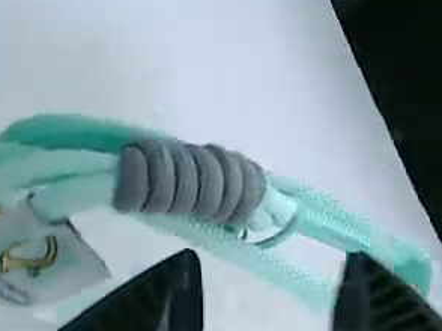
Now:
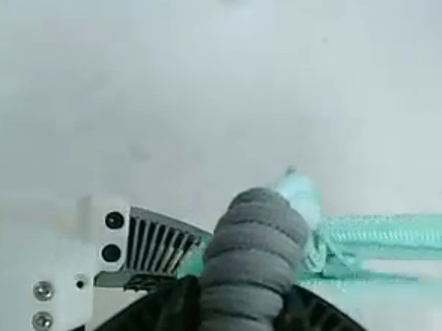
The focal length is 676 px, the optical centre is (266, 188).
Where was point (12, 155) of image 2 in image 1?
out of view
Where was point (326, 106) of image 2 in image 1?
[129, 40]
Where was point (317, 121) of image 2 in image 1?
[117, 54]
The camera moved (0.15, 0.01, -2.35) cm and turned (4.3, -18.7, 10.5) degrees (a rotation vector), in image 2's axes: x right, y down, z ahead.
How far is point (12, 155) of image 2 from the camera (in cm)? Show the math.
Same point in image 1: out of view, so can't triangulate
Depth by eye ≈ 39.0 cm
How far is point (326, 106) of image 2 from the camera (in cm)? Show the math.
Same point in image 1: (129, 40)
Lens distortion: small
With the camera's turn undone = (129, 40) rotated by (-4.3, 18.7, -10.5) degrees = (332, 101)
Disparity in x = 332 - 326 = 6 px, too small to triangulate
Depth by eye ≈ 46.7 cm
